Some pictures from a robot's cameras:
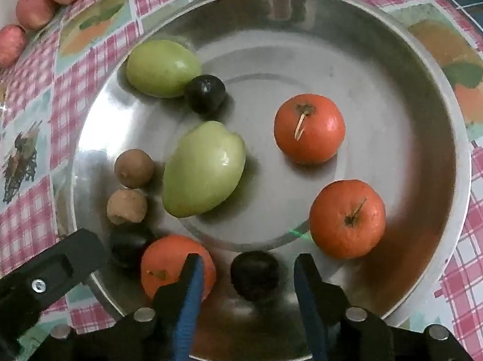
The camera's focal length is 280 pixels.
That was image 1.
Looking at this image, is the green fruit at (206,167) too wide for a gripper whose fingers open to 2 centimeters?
yes

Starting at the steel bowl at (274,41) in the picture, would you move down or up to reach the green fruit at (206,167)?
down

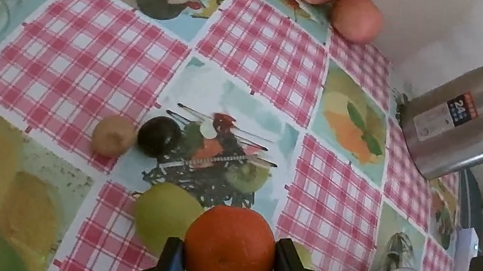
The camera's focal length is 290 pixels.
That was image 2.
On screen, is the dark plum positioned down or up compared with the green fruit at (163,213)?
up

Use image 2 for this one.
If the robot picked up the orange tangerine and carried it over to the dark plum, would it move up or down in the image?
up

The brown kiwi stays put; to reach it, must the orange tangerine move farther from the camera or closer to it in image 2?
farther

